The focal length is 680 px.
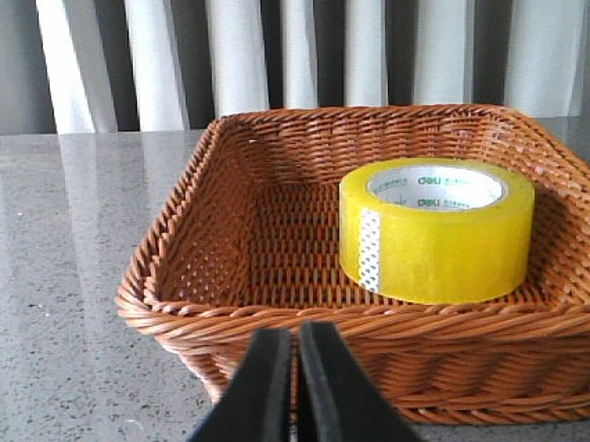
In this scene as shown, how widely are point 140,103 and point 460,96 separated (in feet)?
1.20

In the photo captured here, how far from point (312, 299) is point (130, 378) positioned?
10.5cm

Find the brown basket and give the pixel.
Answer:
[280,319]

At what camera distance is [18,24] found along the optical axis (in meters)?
0.79

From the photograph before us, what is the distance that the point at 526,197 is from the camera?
0.37 meters

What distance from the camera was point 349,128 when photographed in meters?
0.55

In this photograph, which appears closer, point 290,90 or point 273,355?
point 273,355

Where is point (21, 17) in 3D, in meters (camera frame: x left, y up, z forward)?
(0.315, 0.235, 0.786)

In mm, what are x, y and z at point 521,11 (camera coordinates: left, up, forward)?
(-248, 229, 736)

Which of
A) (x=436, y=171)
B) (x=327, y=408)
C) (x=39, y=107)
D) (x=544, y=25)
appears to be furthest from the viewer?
(x=39, y=107)

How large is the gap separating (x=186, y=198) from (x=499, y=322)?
0.20 m

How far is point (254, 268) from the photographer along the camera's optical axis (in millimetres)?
418

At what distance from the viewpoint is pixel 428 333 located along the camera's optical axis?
9.42 inches

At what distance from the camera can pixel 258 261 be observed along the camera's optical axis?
43.0cm

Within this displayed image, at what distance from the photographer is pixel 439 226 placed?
343 millimetres

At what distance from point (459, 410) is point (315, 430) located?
0.720 ft

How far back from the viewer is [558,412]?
0.942ft

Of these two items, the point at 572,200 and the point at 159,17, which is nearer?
the point at 572,200
